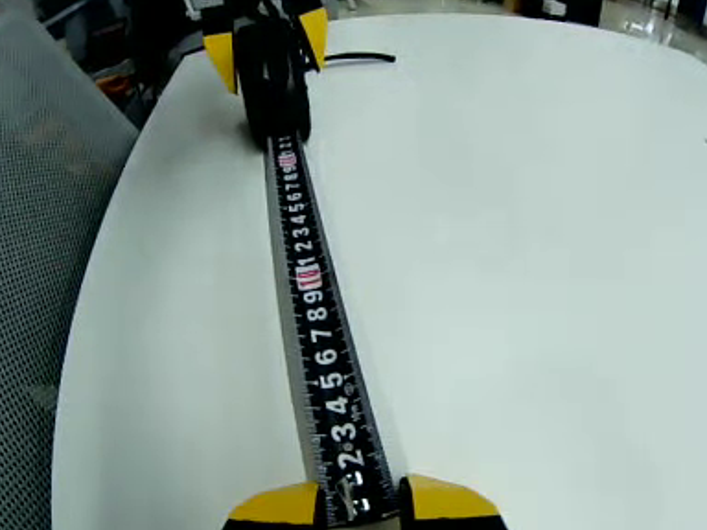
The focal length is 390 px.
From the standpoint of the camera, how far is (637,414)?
0.125 metres

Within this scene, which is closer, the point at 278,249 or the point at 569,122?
the point at 278,249

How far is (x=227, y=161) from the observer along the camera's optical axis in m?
0.268

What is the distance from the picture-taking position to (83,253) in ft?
0.802

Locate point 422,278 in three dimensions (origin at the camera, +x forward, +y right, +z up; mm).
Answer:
(182, 32, -6)

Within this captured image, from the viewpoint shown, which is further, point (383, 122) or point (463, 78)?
point (463, 78)

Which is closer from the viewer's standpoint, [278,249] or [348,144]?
[278,249]

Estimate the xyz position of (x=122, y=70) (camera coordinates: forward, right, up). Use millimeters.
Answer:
(916, -694, 599)

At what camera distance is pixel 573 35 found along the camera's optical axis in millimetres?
514

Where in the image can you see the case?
(273,85)

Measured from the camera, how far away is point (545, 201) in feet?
0.705

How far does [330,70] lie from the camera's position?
0.372 meters

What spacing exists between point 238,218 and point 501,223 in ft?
0.493

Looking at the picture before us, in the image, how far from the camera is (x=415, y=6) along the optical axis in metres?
3.325

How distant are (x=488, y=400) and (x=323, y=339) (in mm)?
70

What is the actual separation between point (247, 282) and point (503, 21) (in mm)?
637

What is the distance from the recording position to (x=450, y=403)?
0.460 ft

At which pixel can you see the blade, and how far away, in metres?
(315, 288), 0.166 metres

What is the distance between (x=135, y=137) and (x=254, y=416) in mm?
329
